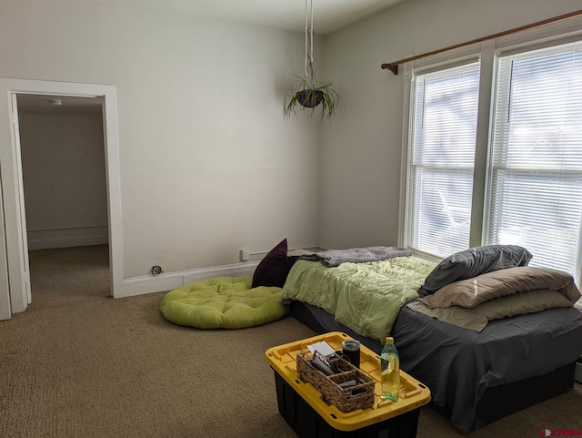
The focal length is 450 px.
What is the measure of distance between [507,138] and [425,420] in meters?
2.00

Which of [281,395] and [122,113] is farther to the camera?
[122,113]

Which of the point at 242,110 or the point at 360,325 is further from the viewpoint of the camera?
the point at 242,110

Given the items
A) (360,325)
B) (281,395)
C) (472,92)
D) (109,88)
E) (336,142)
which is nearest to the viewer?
(281,395)

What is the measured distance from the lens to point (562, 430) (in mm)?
2271

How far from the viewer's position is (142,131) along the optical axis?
424 cm

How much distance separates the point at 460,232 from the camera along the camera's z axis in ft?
11.8

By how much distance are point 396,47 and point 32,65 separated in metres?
3.13

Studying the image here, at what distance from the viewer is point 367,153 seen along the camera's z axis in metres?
4.49

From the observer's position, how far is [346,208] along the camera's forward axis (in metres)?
4.85

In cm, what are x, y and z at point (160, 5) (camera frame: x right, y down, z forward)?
(-116, -190, 400)

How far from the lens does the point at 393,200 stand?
421cm

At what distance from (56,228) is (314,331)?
4735 mm

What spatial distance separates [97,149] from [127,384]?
4720mm

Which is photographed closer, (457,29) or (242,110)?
(457,29)

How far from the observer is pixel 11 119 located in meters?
3.69

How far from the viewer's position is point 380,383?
6.88 feet

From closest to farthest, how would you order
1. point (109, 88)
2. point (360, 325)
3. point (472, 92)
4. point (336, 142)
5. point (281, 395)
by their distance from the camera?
point (281, 395) → point (360, 325) → point (472, 92) → point (109, 88) → point (336, 142)

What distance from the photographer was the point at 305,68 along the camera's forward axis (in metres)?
4.98

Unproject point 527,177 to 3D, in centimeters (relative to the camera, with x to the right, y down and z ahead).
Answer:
(163, -29, 309)

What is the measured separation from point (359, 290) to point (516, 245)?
45.5 inches

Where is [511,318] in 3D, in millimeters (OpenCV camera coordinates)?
(1200, 540, 2445)

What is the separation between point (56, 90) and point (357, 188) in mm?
2917
